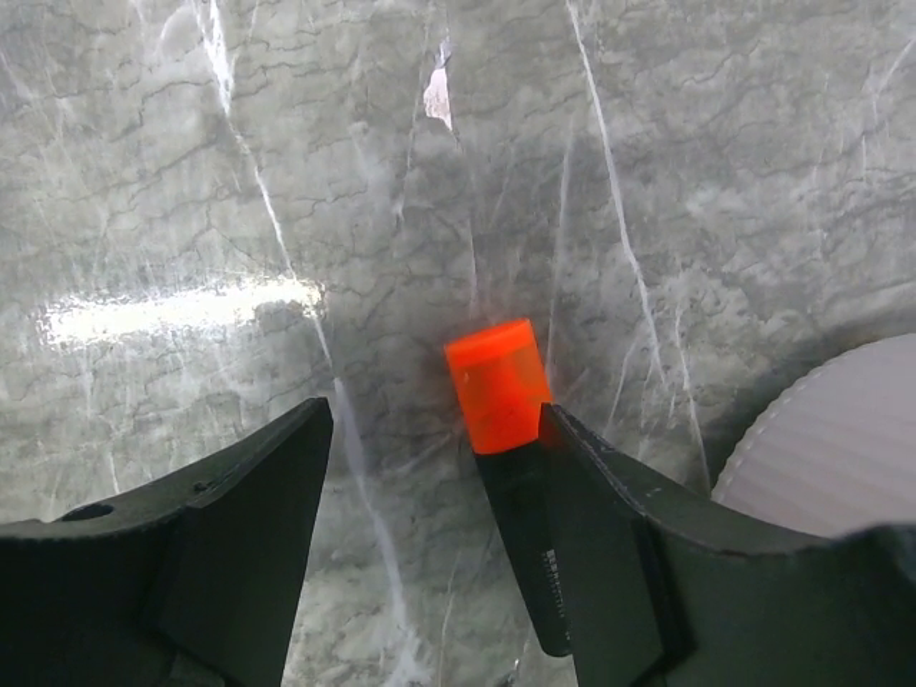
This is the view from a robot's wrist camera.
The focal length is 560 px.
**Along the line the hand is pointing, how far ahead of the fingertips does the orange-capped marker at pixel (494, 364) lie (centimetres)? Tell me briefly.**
Looks like 1.4 centimeters.

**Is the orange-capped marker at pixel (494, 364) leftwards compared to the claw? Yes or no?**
no

